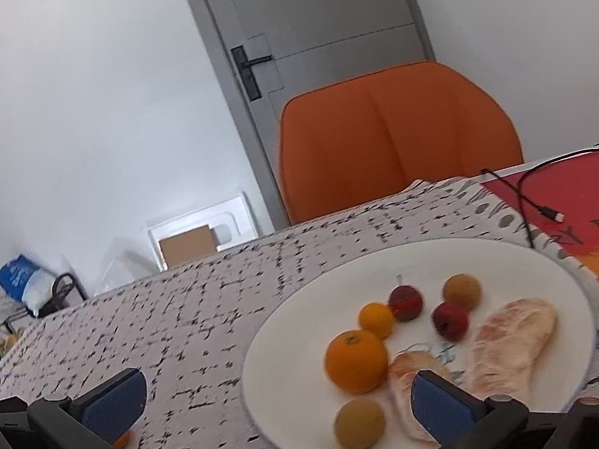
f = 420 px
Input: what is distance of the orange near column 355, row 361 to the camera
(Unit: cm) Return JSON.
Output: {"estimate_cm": 22.3}
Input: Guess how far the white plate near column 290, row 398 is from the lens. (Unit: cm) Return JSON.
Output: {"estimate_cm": 23.1}
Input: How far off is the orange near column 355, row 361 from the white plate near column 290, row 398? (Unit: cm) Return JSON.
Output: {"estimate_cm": 4.3}
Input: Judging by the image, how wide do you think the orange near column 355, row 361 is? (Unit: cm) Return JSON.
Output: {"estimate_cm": 3.6}
